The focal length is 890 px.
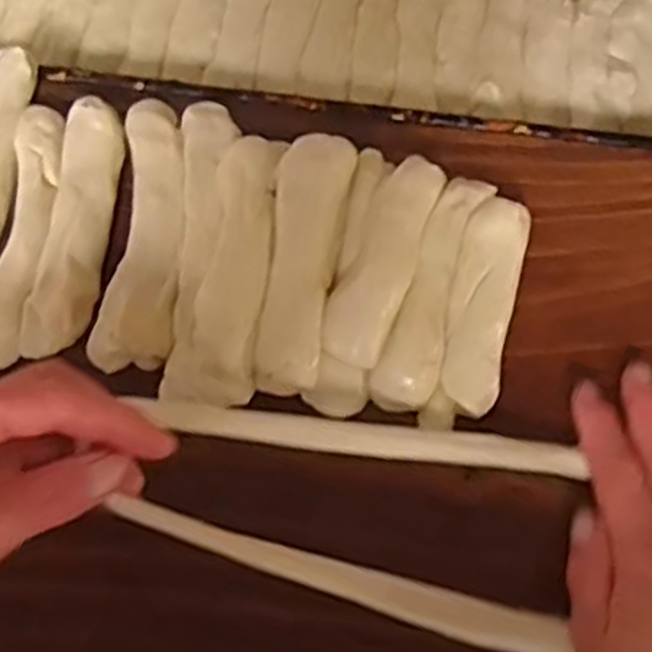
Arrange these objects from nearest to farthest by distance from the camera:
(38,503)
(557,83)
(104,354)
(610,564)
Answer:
(38,503) → (610,564) → (104,354) → (557,83)

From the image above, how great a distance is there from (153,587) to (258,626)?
1.88 inches

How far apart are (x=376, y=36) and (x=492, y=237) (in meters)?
0.175

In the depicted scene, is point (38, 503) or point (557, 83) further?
point (557, 83)

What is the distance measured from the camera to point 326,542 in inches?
17.12

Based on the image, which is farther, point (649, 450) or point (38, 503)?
point (649, 450)

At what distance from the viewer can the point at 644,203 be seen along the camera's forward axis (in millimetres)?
453

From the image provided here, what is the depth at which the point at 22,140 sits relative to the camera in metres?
0.462

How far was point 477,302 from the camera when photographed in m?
0.416

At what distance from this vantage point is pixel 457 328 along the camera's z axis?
1.346 feet

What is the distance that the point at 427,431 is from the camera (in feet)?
1.308

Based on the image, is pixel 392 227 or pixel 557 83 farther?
pixel 557 83

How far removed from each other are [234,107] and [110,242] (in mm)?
98

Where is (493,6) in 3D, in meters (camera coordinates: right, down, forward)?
(0.105, -0.199, 0.544)

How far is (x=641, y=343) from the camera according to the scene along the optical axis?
42.5 centimetres

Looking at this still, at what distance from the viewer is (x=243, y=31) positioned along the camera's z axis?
21.21 inches

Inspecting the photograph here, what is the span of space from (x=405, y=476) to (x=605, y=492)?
0.088 metres

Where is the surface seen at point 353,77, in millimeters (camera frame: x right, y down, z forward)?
(16, -148, 522)

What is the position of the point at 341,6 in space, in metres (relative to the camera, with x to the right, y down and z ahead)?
(0.010, -0.198, 0.542)

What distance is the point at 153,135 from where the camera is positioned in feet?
1.515

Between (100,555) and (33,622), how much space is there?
36 mm

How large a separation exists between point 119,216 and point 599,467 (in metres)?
0.258

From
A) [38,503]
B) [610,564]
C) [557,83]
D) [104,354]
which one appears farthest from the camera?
[557,83]
